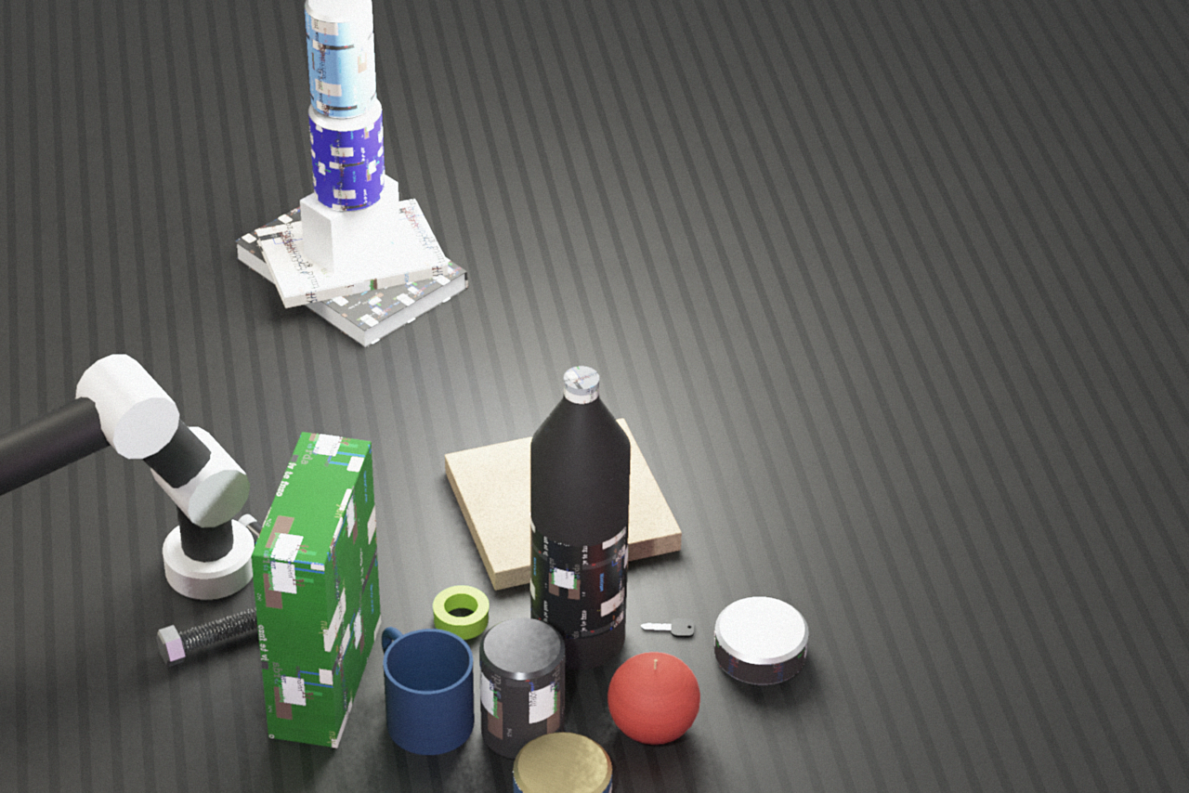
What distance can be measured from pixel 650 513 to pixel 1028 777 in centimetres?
45.0

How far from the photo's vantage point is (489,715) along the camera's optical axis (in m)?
2.283

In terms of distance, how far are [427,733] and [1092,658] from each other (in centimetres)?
61.8

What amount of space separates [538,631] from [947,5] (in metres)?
1.304

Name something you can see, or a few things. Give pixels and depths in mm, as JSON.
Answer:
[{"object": "bottle", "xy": [581, 523], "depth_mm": 2271}]

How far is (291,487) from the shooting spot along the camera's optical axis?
7.344ft

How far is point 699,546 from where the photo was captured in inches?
99.04

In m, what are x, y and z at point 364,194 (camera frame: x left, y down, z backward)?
(0.238, -0.209, -2.717)

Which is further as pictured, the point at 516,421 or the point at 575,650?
the point at 516,421

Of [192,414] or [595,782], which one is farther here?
[192,414]

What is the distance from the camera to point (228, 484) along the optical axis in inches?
93.63

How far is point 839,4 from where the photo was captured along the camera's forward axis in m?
3.262

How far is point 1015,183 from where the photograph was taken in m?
2.977

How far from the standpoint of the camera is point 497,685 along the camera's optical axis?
2248mm

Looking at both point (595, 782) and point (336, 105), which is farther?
point (336, 105)

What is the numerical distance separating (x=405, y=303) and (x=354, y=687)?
542mm

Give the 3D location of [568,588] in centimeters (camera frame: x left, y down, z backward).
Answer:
(2.3, 17.0, -232.4)

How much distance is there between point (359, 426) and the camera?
2.641 meters
